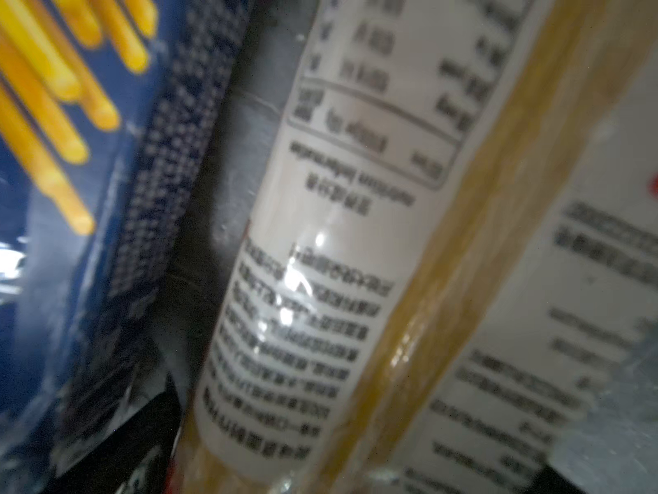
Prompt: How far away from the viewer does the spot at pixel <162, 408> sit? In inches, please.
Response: around 3.2 inches

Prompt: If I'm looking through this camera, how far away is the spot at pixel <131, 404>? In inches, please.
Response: around 3.5 inches

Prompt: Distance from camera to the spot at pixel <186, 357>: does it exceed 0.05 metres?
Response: yes

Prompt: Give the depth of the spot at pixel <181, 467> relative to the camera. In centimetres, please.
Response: around 6.2 centimetres

